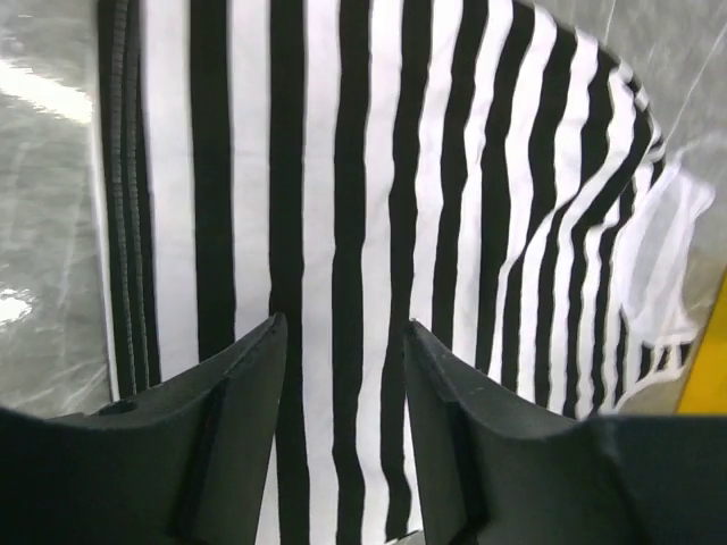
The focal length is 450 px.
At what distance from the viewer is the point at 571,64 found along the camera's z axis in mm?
330

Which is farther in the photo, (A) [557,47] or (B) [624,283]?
(B) [624,283]

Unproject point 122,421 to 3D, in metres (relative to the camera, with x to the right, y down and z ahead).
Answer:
(-0.034, 0.021, 0.062)

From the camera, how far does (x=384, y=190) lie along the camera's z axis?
0.272m

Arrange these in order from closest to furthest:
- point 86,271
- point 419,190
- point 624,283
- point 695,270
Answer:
1. point 86,271
2. point 419,190
3. point 624,283
4. point 695,270

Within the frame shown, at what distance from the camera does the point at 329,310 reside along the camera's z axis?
26.7 centimetres

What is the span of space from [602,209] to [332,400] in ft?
0.935

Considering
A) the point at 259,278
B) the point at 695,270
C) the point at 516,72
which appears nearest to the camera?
the point at 259,278

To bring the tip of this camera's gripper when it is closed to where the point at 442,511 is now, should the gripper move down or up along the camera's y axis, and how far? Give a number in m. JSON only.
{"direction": "down", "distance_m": 0.026}

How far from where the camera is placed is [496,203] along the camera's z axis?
319 millimetres

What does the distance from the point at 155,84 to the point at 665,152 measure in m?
0.439

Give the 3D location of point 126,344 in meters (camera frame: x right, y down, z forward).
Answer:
(-0.114, 0.034, 0.215)

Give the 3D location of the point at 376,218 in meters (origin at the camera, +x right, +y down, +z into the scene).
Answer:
(0.009, -0.035, 0.272)

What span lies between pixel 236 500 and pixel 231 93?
19.0 cm

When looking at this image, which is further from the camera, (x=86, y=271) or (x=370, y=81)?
(x=370, y=81)

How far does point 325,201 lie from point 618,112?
27.8 centimetres

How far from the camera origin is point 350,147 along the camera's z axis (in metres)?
0.256

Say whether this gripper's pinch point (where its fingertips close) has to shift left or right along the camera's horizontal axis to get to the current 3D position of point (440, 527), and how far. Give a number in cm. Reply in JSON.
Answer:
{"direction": "right", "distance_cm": 2.1}

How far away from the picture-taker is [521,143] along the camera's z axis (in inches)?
12.67

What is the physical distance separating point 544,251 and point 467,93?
14.2 cm

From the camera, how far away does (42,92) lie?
18.3cm

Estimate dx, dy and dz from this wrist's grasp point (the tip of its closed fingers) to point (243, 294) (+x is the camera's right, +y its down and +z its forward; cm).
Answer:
(-5.8, -0.7, 9.0)

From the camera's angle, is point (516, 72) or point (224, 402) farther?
point (516, 72)

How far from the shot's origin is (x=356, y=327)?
10.94 inches

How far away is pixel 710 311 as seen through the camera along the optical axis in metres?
0.517

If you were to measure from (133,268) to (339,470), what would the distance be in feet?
0.589

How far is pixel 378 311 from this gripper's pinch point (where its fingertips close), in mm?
136
